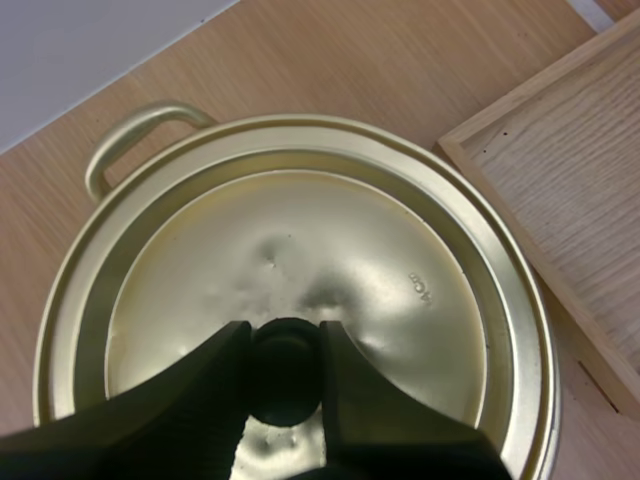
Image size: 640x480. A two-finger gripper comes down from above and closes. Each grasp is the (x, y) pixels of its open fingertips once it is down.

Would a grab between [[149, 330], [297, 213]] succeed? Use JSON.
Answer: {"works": false, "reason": "misses"}

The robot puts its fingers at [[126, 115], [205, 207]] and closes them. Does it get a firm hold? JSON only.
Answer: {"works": true}

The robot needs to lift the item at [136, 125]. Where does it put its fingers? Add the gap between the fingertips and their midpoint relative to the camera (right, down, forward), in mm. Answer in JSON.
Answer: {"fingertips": [[92, 211], [237, 109]], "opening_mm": 72, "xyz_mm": [-66, -32, 159]}

